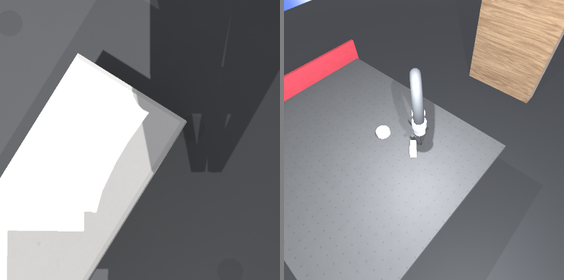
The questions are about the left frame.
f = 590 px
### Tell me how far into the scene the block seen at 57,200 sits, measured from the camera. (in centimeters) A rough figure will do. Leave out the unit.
17

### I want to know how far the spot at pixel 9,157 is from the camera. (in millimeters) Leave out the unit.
205

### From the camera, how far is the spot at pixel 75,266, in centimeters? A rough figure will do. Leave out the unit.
17

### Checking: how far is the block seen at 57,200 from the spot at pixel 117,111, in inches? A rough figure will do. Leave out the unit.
1

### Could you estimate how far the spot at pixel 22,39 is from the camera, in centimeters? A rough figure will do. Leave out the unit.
20

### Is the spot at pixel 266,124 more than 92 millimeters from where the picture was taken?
yep

